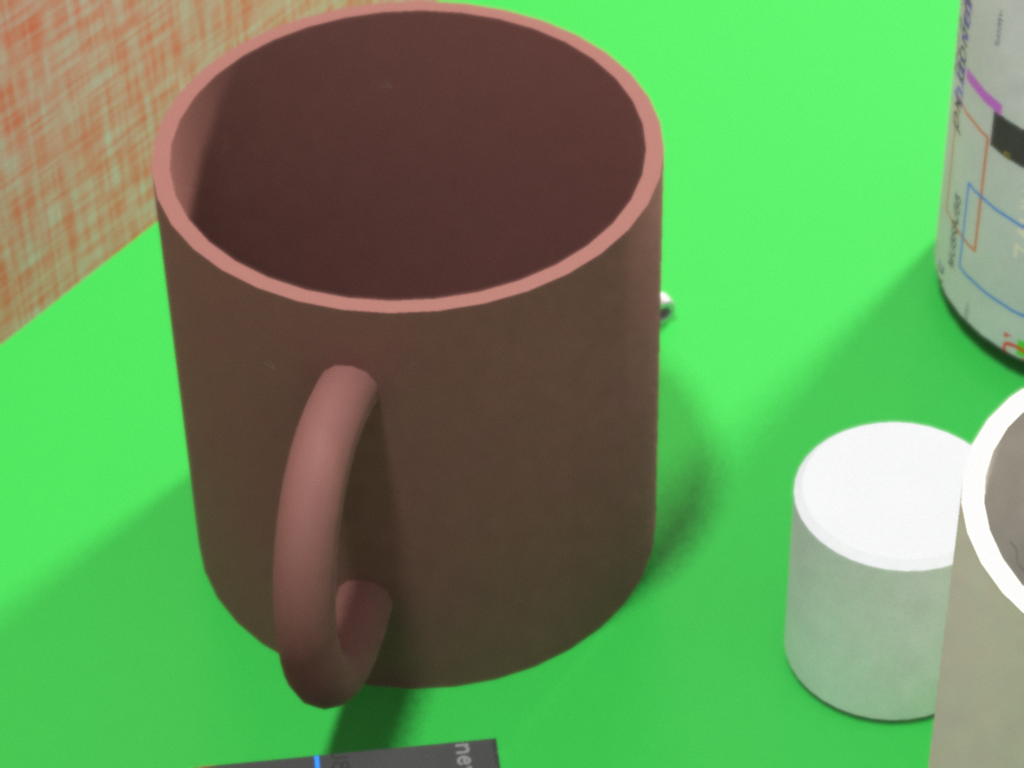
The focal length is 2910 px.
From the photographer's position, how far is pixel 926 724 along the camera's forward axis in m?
0.506

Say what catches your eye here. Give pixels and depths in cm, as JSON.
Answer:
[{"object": "cylinder", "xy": [874, 567], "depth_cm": 48.2}]

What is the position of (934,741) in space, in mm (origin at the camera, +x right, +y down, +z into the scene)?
(62, 53, 428)

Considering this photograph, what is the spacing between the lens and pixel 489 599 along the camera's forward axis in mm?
502

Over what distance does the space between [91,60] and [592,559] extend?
0.150m

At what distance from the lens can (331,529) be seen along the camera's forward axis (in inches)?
17.70

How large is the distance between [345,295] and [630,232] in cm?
10.0

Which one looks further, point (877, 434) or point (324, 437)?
point (877, 434)

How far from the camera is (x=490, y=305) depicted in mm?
458

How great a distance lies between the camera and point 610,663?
0.518 metres

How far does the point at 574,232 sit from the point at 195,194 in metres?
0.073

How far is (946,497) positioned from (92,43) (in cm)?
19.6

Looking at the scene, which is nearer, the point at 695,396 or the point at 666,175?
the point at 695,396

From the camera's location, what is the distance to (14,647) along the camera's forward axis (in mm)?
524

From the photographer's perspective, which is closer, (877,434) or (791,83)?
(877,434)

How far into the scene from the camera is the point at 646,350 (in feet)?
1.632

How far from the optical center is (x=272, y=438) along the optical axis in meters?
0.483

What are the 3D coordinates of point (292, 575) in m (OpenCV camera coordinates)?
(-0.034, 0.030, 0.450)
